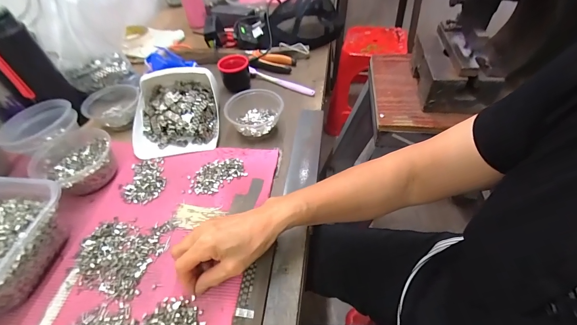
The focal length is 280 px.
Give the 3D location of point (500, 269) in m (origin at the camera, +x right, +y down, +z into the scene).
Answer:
(0.191, 0.096, 0.253)

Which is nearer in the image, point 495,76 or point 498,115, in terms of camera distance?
point 498,115

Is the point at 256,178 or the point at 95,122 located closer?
the point at 256,178

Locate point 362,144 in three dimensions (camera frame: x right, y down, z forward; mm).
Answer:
(270, -64, 1018)

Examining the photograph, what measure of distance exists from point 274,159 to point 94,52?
0.473 metres

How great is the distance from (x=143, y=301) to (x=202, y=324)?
0.270 feet

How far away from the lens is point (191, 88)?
53.8 cm

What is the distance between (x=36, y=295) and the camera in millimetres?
353

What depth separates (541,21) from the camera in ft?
1.616

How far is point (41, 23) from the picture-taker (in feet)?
1.700

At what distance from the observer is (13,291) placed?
323mm

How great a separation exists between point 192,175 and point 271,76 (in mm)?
315

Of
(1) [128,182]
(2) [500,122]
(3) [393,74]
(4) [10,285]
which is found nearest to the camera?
(2) [500,122]

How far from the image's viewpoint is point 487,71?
1.741 ft

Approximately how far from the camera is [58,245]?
379mm

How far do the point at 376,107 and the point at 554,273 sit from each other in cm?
46.8

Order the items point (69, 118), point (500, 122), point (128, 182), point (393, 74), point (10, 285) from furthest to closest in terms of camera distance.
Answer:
point (393, 74) → point (69, 118) → point (128, 182) → point (10, 285) → point (500, 122)

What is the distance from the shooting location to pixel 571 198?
0.200 meters

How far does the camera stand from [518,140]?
0.835 feet

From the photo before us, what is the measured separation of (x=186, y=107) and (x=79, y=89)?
273 millimetres

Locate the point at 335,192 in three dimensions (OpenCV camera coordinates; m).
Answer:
(0.059, 0.037, 0.353)

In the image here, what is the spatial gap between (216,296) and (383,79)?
0.599 m

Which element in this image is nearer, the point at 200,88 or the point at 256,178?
the point at 256,178
